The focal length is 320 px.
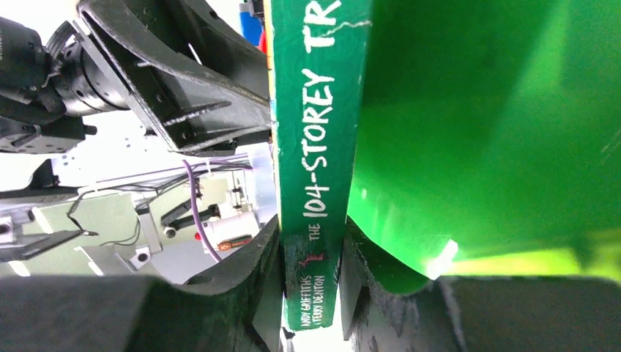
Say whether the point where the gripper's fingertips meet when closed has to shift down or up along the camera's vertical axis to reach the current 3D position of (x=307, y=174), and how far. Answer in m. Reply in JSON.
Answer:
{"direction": "up", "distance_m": 0.020}

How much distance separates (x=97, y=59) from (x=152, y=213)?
2.440ft

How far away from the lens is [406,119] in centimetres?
16.8

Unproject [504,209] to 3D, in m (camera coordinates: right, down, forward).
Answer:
(0.075, 0.012, 0.123)

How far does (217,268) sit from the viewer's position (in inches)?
3.21

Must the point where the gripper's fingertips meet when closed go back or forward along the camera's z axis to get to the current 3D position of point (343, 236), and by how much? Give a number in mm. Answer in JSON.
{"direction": "back", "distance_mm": 39}

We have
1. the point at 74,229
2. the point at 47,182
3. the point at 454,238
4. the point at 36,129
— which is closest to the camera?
the point at 454,238

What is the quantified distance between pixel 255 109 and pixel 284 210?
0.400 ft

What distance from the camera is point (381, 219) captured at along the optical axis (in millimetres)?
217

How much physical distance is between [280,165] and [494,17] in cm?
9.2

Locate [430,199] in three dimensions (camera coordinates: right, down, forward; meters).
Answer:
(0.061, 0.010, 0.164)

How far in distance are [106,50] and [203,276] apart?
0.173 metres

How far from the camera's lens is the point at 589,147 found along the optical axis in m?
0.091

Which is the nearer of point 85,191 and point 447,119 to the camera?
point 447,119

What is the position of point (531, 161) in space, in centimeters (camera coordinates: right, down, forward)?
(7.5, -0.6, 10.8)

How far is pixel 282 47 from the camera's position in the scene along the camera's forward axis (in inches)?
2.65

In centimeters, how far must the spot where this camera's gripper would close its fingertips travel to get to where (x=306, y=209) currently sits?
5.2

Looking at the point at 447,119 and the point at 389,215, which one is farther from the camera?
the point at 389,215

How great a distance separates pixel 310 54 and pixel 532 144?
8.6cm

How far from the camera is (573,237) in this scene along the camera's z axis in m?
0.100

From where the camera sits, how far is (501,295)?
32mm

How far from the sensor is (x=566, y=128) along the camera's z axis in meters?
0.096

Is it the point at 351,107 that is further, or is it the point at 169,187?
the point at 169,187

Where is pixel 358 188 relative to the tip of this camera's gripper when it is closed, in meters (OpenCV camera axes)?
(0.035, -0.012, 0.092)

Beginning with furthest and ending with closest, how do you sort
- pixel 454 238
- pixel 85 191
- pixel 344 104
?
pixel 85 191
pixel 454 238
pixel 344 104

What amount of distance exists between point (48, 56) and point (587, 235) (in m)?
0.313

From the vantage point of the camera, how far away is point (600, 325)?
0.030 metres
